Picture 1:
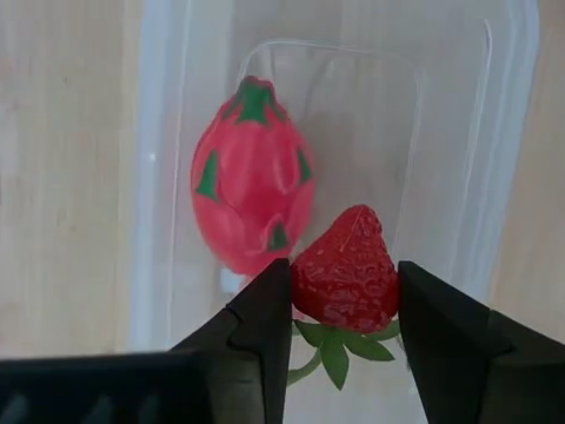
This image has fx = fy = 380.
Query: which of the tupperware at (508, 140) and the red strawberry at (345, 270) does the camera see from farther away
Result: The tupperware.
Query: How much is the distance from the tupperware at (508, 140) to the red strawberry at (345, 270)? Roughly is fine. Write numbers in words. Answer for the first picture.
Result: Five inches.
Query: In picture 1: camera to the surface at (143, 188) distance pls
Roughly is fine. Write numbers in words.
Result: Seven inches.
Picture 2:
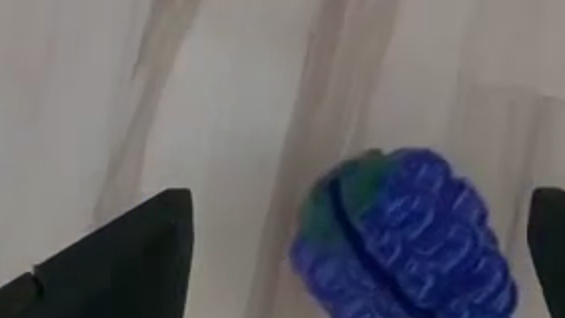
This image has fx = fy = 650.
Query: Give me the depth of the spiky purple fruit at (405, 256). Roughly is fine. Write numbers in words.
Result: Six inches.
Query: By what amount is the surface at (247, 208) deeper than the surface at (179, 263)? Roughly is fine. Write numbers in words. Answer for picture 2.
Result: Four inches.
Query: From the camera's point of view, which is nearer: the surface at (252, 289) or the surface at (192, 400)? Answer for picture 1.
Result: The surface at (192, 400).
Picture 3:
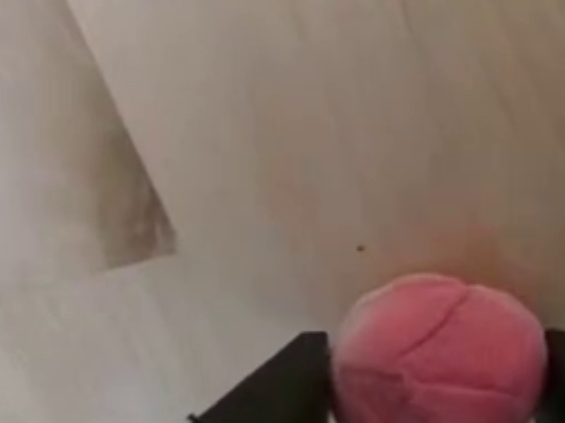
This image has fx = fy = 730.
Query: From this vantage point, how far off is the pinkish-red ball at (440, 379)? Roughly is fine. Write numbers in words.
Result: Three inches.
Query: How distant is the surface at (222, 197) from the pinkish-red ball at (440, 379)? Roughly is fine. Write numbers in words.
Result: Two inches.
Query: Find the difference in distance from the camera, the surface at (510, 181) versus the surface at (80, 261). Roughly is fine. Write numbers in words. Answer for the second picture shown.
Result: Four inches.
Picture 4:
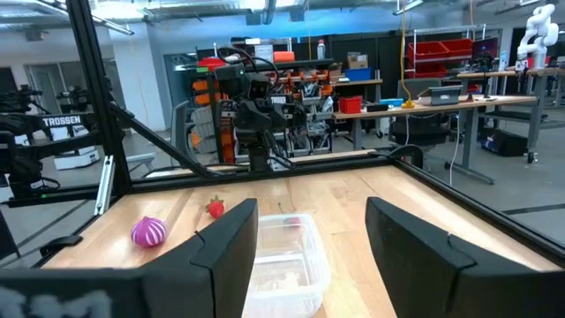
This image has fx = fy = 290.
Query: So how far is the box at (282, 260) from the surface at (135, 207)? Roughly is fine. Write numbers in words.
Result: Sixteen inches.
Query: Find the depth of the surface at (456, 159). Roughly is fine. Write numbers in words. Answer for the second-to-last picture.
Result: Four inches.
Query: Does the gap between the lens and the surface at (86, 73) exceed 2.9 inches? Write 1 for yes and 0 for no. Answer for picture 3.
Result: 1
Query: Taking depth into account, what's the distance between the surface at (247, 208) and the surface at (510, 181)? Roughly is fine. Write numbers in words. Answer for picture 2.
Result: Three inches.
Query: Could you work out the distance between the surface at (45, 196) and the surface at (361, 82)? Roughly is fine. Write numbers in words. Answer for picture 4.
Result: One hundred sixty-seven inches.
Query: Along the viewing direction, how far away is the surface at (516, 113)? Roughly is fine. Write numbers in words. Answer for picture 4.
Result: One hundred twenty-eight inches.
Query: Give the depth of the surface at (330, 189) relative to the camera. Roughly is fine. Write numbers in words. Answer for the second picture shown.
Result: Six inches.
